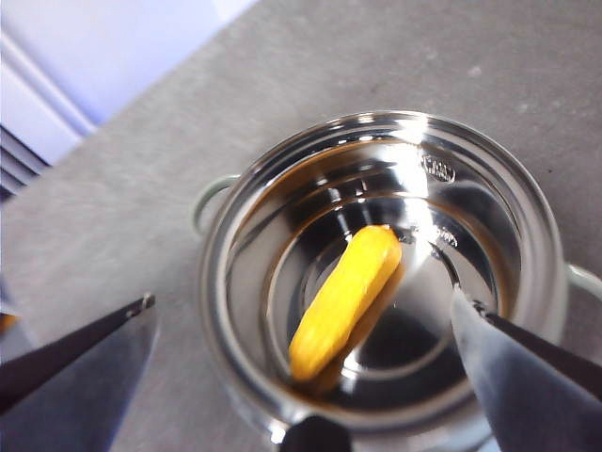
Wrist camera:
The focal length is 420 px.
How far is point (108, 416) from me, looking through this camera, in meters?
0.102 meters
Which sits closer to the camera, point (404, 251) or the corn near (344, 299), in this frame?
The corn near (344, 299)
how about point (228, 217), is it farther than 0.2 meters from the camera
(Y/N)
Y
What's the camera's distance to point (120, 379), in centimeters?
10.7 centimeters
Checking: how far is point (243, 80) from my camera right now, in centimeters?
61.8 centimeters
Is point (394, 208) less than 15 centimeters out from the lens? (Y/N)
N
